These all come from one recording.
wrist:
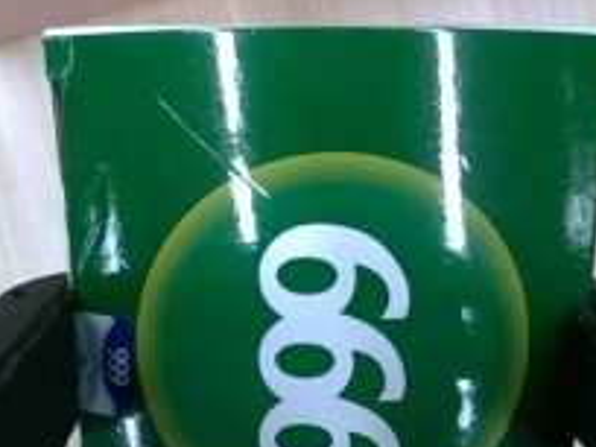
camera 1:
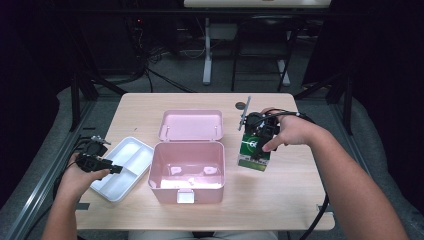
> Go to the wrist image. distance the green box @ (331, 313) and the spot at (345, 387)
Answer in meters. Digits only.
0.009
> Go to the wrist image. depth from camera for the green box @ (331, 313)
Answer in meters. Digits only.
0.075
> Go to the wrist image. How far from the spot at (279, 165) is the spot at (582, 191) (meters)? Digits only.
0.036
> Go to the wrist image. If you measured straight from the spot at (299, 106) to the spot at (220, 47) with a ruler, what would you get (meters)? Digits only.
0.011
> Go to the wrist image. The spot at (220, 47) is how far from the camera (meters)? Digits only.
0.072
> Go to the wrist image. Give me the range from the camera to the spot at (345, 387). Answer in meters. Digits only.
0.076
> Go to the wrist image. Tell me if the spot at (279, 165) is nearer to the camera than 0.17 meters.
Yes
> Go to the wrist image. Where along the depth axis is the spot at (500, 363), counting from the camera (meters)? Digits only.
0.077
